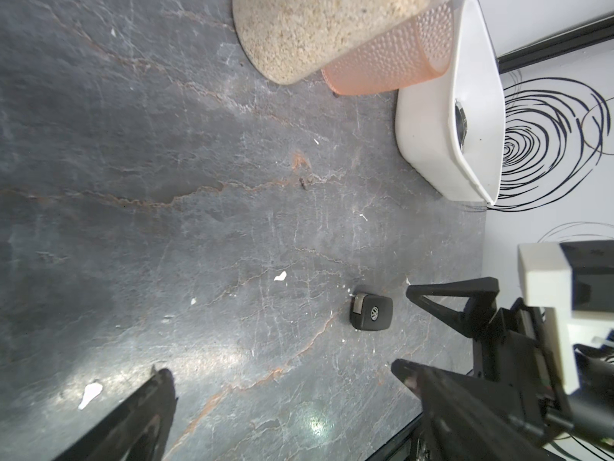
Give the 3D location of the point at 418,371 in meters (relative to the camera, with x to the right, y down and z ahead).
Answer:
(0.084, 0.100, 0.199)

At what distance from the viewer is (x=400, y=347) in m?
0.339

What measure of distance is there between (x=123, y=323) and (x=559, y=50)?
37.81 inches

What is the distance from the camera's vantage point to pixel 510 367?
192 mm

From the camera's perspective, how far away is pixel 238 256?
162mm

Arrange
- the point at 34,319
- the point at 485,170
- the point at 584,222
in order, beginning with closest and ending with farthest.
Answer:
the point at 34,319 → the point at 485,170 → the point at 584,222

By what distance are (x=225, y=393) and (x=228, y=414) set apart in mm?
13

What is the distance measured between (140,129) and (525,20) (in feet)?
2.766

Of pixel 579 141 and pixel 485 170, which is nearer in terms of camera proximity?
pixel 485 170

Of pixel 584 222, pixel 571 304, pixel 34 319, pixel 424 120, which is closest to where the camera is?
pixel 34 319

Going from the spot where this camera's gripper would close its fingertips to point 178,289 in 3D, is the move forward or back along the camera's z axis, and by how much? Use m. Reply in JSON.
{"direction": "forward", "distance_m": 0.042}

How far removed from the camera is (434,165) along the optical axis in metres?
0.297

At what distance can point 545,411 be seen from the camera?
169 mm

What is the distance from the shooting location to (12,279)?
9.2cm

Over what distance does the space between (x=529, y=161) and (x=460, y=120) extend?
404mm

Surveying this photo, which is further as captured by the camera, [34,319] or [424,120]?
[424,120]

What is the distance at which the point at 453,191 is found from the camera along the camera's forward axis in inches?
14.31

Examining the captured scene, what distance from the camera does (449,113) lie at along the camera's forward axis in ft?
0.803

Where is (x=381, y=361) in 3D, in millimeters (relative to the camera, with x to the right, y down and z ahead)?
(85, 143, 303)

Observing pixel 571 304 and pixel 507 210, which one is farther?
pixel 507 210

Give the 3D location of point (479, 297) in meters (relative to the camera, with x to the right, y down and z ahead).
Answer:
(0.161, 0.059, 0.250)

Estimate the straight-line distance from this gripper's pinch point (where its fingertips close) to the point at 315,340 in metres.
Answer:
0.130

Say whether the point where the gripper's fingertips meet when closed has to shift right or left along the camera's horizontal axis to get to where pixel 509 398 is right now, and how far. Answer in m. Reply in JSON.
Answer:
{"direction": "right", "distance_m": 0.134}

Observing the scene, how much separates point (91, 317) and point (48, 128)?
2.97 inches

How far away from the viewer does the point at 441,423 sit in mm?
83

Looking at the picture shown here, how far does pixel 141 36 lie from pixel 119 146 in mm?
51

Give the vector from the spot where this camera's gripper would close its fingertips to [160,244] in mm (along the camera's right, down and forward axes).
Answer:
(-71, -45, 35)
